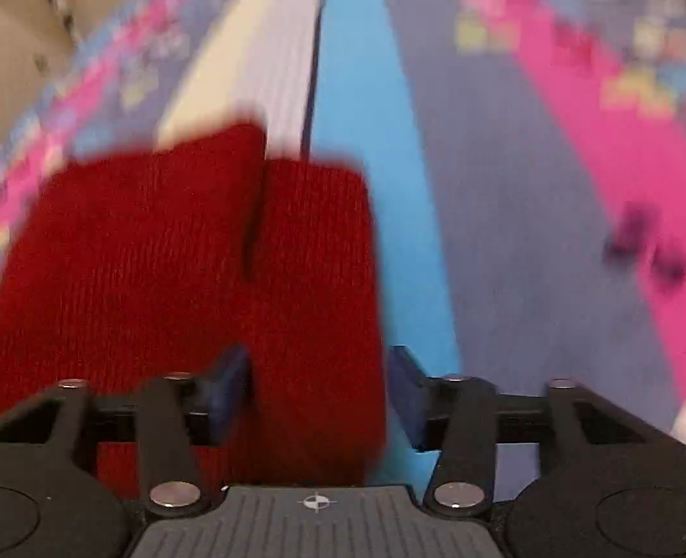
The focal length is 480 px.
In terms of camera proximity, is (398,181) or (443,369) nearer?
(443,369)

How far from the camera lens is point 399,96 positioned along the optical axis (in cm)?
43.9

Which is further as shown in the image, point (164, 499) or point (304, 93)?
point (304, 93)

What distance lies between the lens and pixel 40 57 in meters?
1.74

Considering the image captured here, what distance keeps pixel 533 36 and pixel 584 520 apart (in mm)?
542

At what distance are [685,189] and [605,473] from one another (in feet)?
1.04

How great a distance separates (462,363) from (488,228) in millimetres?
100

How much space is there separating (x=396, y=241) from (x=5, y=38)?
2158mm

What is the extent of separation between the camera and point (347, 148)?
40.7cm

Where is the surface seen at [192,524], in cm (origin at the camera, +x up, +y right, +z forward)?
(-3.1, -1.8, 5.3)

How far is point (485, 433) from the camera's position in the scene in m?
0.08

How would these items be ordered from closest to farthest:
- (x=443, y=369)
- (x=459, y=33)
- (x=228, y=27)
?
(x=443, y=369)
(x=459, y=33)
(x=228, y=27)

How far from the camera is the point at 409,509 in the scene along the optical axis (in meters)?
0.06

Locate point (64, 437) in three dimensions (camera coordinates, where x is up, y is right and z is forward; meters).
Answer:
(-0.027, -0.046, 0.067)

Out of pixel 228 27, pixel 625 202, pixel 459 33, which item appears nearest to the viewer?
pixel 625 202

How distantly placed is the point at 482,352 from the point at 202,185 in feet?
0.63

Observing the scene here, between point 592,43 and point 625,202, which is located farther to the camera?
point 592,43

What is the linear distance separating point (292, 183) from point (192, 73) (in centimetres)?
45.4

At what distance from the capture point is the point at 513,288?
0.28m

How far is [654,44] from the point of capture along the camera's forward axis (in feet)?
1.33

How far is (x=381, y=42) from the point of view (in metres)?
0.53

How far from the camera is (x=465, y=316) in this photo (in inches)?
10.74

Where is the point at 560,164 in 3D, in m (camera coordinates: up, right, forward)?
(0.082, 0.163, 0.327)
